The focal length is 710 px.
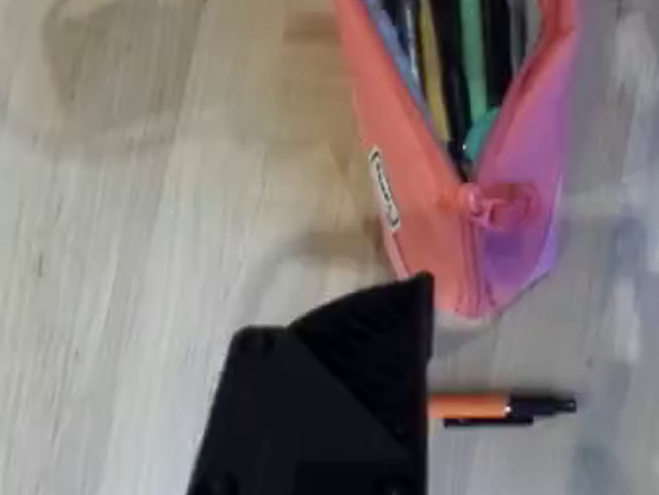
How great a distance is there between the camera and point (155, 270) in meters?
0.383

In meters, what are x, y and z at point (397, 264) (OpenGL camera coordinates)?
(0.033, -0.008, -0.345)

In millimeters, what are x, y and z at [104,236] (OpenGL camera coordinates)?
(-114, 5, -390)

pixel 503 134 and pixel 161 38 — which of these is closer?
pixel 503 134

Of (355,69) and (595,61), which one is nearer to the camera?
(355,69)

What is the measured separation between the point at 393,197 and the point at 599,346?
0.129m

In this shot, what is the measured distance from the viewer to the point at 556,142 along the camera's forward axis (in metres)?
0.300

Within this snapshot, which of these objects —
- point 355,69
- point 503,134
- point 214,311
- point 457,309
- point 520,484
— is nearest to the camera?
point 503,134

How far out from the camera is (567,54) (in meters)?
0.280

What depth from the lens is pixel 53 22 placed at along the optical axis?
40.6 cm

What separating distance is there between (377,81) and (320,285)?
12.4 centimetres

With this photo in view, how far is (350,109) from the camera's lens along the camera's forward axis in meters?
0.372

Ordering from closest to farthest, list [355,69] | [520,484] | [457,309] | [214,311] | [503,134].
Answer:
1. [503,134]
2. [355,69]
3. [457,309]
4. [520,484]
5. [214,311]

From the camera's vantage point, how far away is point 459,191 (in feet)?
0.861

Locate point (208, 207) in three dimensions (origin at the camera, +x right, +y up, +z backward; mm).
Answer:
(-61, 21, -381)

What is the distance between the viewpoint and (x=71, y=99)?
0.400 metres

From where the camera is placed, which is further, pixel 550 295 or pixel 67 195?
pixel 67 195

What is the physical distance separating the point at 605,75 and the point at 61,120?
0.927 ft

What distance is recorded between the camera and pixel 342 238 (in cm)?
36.6

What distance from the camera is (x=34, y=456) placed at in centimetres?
38.6

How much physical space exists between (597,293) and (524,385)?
5.8 centimetres

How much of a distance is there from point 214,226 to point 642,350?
8.83 inches

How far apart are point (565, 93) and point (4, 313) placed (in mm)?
301
